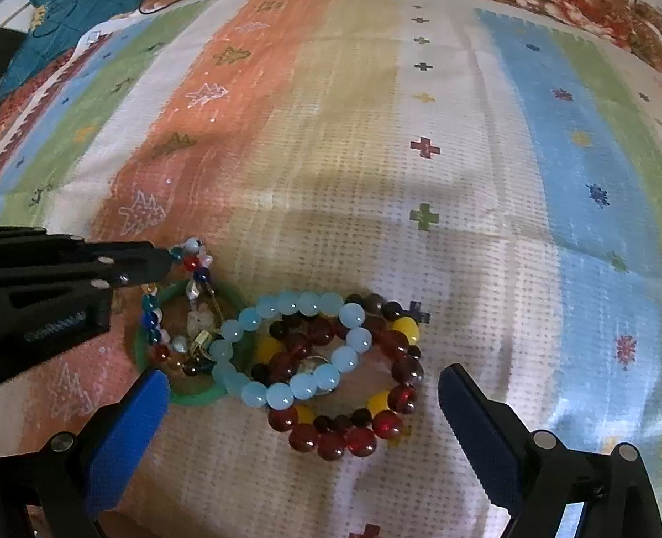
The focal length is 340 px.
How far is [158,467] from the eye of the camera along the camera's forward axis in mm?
143

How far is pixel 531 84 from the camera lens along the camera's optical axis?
25.1cm

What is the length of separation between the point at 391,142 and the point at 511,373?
0.161m

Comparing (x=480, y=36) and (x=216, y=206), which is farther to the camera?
(x=480, y=36)

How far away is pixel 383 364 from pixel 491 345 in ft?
0.186

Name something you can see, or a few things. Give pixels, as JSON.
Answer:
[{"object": "green bangle", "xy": [189, 343]}]

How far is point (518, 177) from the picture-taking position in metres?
0.199

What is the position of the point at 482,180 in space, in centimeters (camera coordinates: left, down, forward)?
(-9.7, -5.7, 19.8)

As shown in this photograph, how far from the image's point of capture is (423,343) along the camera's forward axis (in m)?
0.161

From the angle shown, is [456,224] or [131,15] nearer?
[456,224]

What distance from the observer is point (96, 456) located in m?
0.057

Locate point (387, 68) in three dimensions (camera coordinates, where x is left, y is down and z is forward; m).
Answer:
(-0.052, -0.178, 0.261)

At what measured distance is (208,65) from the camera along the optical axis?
0.291m

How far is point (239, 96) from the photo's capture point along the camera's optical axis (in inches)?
10.22

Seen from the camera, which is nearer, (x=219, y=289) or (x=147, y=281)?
(x=147, y=281)

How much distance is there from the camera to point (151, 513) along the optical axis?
130 millimetres

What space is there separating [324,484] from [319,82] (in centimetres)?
28.6

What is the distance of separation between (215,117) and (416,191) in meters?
0.174
